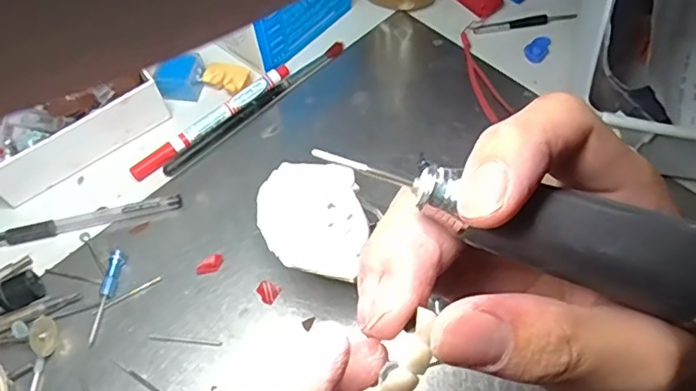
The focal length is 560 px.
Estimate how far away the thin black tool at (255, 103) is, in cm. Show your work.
Edges: (163, 172), (340, 41)
Actual size across the line of sight ≈ 16.2 cm
Size in pixels = √((340 − 163)² + (172 − 41)²) = 220 px
Depth = focal length × actual size ÷ size in pixels = 560 × 16.2 ÷ 220 = 41.2 cm
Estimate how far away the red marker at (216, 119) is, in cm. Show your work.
Edges: (134, 177), (286, 67)
Actual size across the line of sight ≈ 13.6 cm
Size in pixels = √((286 − 134)² + (177 − 67)²) = 188 px
Depth = focal length × actual size ÷ size in pixels = 560 × 13.6 ÷ 188 = 40.5 cm
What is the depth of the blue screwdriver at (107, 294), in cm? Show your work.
Edges: (120, 250), (88, 345)
Actual size across the line of sight ≈ 6.1 cm
Size in pixels = √((120 − 88)² + (345 − 250)²) = 100 px
Depth = focal length × actual size ÷ size in pixels = 560 × 6.1 ÷ 100 = 34.2 cm
